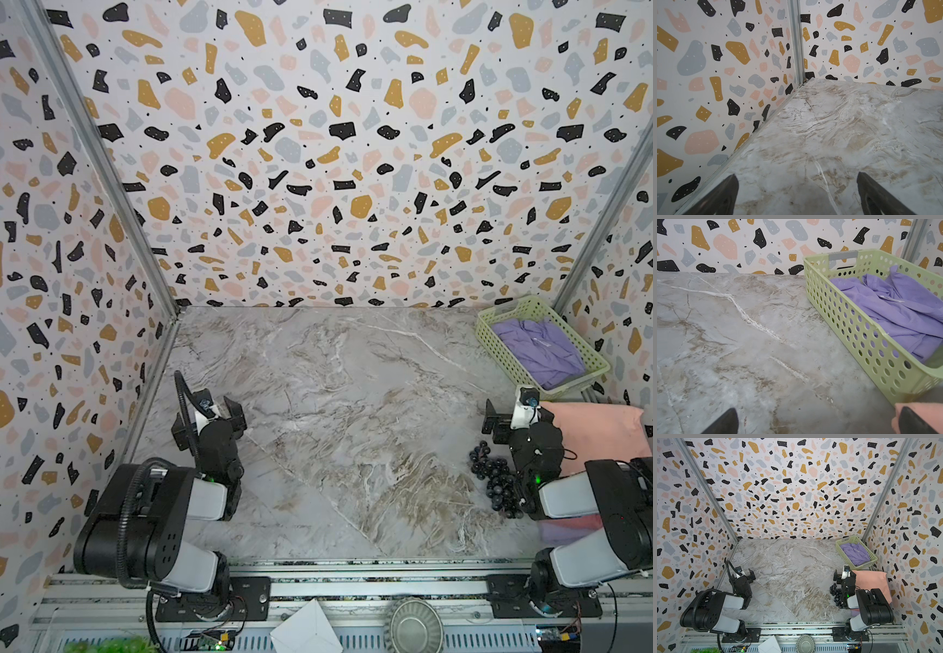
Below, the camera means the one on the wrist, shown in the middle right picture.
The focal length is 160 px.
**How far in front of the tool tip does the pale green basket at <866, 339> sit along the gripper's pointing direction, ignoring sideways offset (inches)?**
4.4 in.

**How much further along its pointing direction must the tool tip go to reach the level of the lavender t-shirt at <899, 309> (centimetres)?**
20.5 cm.

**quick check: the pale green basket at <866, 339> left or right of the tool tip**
Right.

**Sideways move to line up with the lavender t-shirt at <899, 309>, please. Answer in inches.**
Right 5.7 in.

